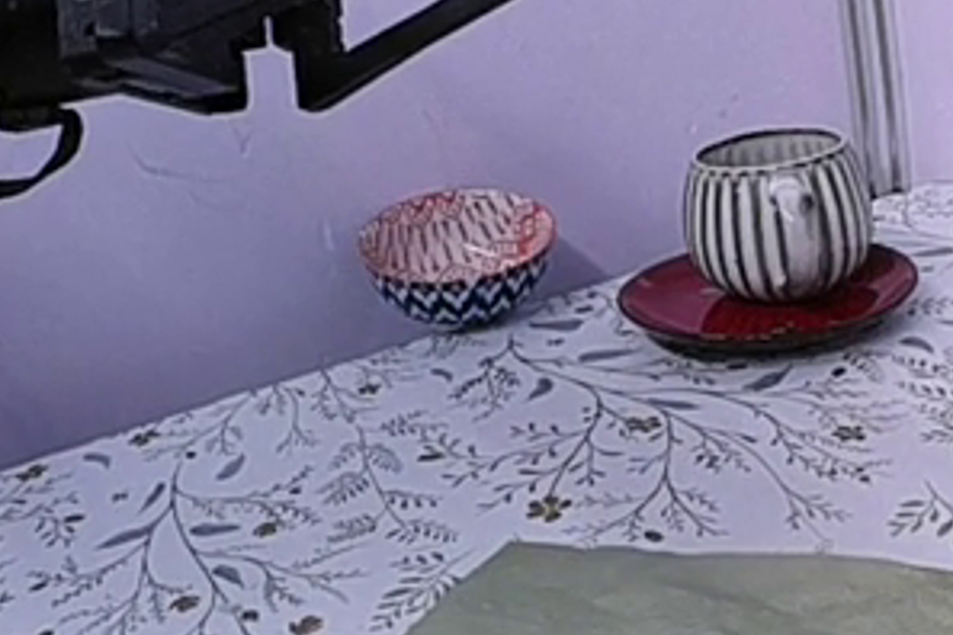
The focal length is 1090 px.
On the image's horizontal axis, does the small patterned bowl at pixel (454, 258) fall left or right of the red saucer at pixel (669, 296)?
left
With the small patterned bowl at pixel (454, 258) as the goal, is the required motion of the striped cup to the left or to the right in the image?
left
Is the small patterned bowl at pixel (454, 258) narrow enough for the jaws at an opening of 6.2 inches? (Y/N)
Y
To be placed on the striped cup, does the red saucer at pixel (669, 296) have to go down or up in the frame?
up
